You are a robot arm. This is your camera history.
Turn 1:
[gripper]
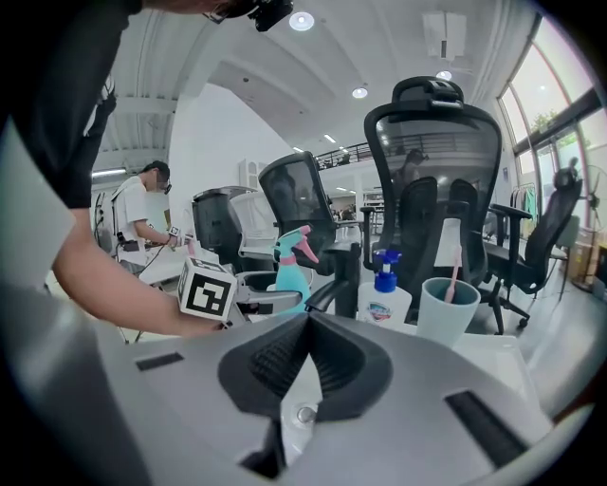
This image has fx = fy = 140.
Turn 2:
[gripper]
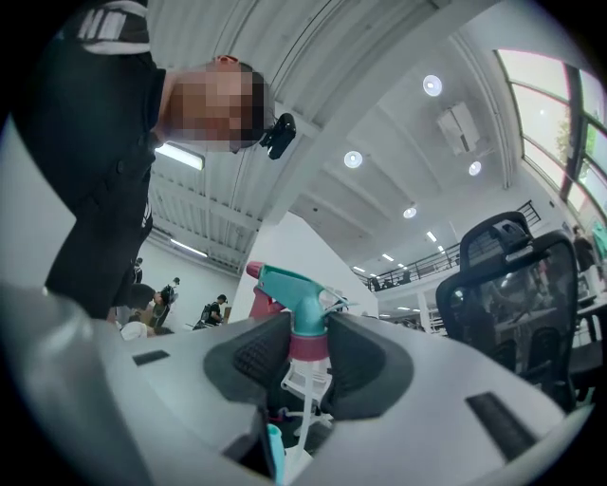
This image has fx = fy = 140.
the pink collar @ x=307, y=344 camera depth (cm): 9.4
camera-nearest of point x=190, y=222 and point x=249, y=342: point x=249, y=342
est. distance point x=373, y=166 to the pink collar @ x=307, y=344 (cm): 462.4
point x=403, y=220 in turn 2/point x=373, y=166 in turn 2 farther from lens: point x=403, y=220 in turn 2
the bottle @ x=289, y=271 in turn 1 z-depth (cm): 27.3
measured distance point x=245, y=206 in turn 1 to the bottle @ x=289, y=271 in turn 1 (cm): 101.2
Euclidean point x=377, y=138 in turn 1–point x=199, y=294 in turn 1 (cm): 58.6
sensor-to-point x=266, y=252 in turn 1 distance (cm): 107.4
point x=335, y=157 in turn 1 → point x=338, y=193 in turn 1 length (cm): 158.9
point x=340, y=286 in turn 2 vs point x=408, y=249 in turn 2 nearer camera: point x=340, y=286 in turn 2
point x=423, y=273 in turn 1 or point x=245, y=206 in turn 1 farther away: point x=245, y=206 in turn 1
